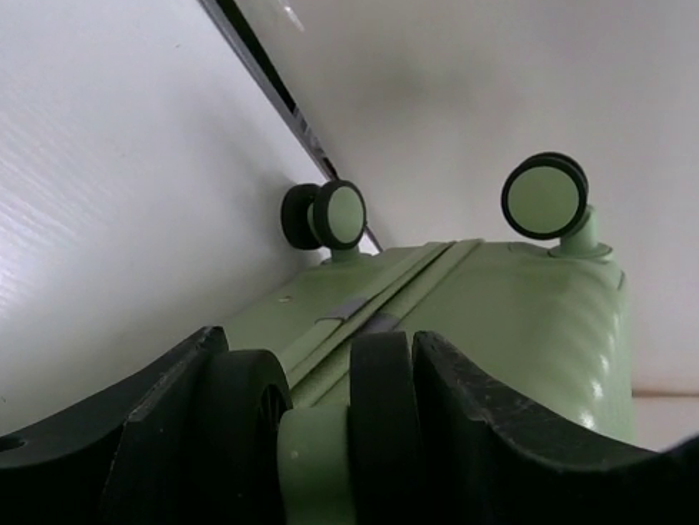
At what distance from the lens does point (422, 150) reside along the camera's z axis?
1.678ft

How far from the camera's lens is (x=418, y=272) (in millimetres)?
347

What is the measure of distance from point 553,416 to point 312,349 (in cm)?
16.6

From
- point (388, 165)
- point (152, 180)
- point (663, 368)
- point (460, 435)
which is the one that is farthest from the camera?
point (663, 368)

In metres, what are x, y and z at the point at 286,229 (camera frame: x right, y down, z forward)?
(-0.051, -0.027, 0.447)

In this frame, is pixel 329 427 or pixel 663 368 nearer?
pixel 329 427

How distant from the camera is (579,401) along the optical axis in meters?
0.22

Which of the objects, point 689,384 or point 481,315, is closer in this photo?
point 481,315

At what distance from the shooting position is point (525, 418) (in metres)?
0.09

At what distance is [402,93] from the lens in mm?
458

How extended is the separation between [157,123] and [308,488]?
0.29 m

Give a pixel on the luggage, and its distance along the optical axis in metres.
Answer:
(495,313), 0.280 metres

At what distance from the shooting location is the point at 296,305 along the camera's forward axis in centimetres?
35.4

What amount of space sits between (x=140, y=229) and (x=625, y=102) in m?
0.35

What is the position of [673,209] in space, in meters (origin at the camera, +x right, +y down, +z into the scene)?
(0.295, -0.048, 0.512)

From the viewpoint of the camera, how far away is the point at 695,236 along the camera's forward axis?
1.771 ft

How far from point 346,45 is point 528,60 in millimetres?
133

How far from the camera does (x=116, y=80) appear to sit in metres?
0.31
